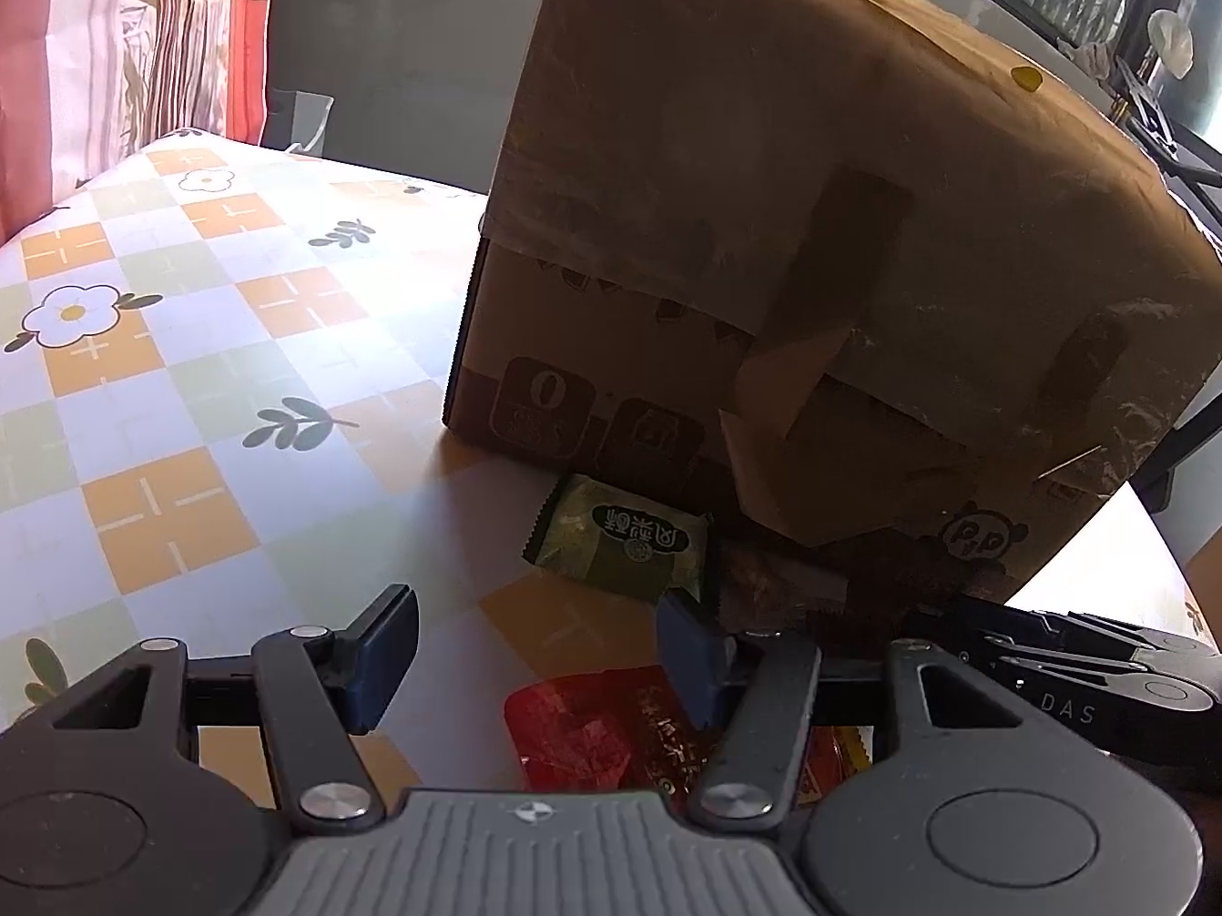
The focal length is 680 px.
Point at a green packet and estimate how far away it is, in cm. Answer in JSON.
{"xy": [603, 536], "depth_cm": 25.2}
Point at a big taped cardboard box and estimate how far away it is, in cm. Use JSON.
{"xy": [820, 273], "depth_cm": 20.1}
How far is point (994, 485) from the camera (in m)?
0.236
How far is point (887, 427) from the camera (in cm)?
22.2
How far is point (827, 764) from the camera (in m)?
0.200
